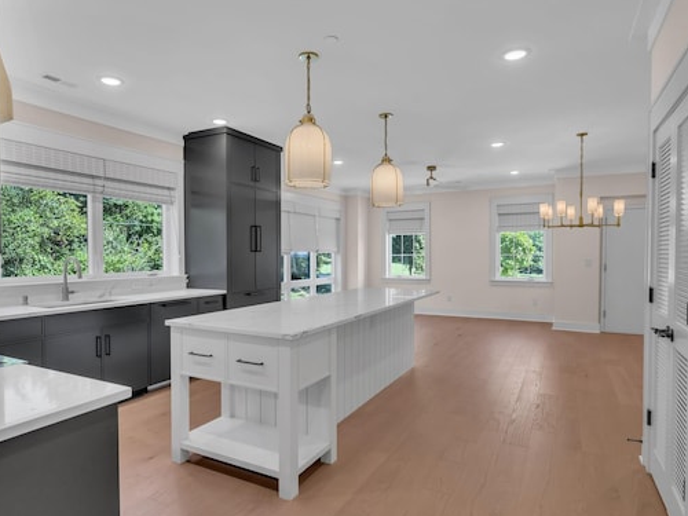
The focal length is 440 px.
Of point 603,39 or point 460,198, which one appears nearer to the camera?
point 603,39

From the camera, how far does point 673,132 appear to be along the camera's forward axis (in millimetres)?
2160

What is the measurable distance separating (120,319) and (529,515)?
3223 millimetres

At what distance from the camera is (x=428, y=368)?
4.88m

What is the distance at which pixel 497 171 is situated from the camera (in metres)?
7.24

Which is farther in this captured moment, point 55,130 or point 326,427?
point 55,130

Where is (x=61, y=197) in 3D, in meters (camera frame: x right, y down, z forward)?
(-2.55, -0.54, 3.88)

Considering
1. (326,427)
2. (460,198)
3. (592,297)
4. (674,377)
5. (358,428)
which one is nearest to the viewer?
(674,377)

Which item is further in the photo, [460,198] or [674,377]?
[460,198]

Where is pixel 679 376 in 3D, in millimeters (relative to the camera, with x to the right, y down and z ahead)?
(1487, 528, 2035)

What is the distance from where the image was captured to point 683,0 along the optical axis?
6.86 ft

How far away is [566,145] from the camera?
5.64 m

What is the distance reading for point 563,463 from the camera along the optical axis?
2697mm

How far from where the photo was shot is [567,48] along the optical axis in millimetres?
3043

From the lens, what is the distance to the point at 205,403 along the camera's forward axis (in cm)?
360

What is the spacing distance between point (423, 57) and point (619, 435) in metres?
2.93

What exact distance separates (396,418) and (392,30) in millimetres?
2682

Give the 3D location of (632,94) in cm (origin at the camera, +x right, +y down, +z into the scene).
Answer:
(244, -139, 390)

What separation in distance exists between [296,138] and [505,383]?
3.12 m

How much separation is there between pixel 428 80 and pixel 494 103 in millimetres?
910

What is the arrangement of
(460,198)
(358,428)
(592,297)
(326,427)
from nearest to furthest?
(326,427) < (358,428) < (592,297) < (460,198)

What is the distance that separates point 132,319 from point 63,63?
203 centimetres

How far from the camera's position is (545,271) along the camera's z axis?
807cm
